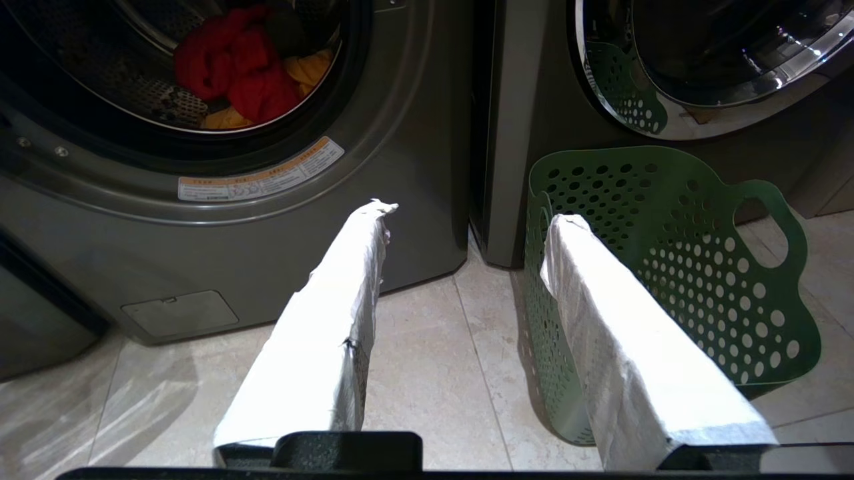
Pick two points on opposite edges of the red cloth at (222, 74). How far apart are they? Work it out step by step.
True span ≈ 14.7 cm
Endpoints: (187, 88), (276, 54)
Span in the image = sqrt((276 - 187)^2 + (88 - 54)^2) = 95 px
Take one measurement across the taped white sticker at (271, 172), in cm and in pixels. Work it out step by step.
True span ≈ 23.6 cm
Endpoints: (179, 199), (343, 152)
Span in the image = sqrt((343 - 179)^2 + (199 - 152)^2) = 171 px
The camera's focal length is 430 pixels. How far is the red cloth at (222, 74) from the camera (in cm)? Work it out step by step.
Distance from the camera = focal length * true span / span in the image = 430 * 14.7 / 95 = 66.5 cm
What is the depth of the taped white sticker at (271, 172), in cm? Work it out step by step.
Distance from the camera = focal length * true span / span in the image = 430 * 23.6 / 171 = 59.3 cm
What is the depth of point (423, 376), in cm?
76.7
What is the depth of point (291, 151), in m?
0.625
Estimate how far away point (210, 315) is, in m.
0.769
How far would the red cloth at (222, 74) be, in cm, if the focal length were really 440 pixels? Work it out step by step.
Distance from the camera = focal length * true span / span in the image = 440 * 14.7 / 95 = 68.1 cm
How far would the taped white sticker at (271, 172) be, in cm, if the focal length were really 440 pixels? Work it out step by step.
Distance from the camera = focal length * true span / span in the image = 440 * 23.6 / 171 = 60.7 cm
